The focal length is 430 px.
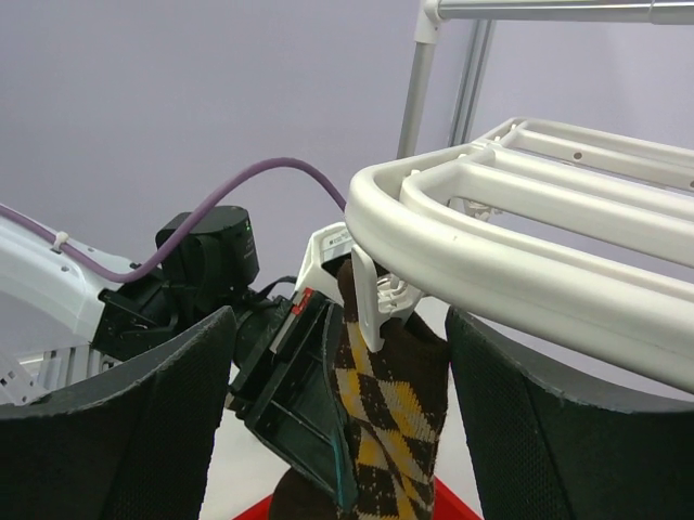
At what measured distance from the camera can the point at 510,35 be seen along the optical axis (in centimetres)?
76.3

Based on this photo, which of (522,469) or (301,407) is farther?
(301,407)

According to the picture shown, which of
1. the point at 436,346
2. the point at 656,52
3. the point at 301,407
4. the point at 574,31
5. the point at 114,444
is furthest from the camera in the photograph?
the point at 574,31

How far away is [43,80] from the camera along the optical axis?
1.872 feet

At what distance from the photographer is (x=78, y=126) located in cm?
61.1

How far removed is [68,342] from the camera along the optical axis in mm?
773

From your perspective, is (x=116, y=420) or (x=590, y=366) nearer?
(x=116, y=420)

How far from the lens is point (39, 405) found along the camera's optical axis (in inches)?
2.84

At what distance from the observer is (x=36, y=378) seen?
702 millimetres

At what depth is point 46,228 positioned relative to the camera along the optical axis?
0.350 m

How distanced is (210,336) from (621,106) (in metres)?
0.706

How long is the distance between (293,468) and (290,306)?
10.1 cm

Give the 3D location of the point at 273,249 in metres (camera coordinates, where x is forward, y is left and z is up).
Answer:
(0.847, 0.142, 0.023)

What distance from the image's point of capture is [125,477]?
2.94 inches

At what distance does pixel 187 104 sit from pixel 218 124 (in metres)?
0.056

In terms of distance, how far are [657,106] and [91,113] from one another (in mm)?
798

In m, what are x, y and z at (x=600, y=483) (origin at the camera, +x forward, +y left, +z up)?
(0.062, -0.038, -0.033)

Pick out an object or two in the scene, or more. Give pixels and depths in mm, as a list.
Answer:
- clip [367, 295]: 154 mm
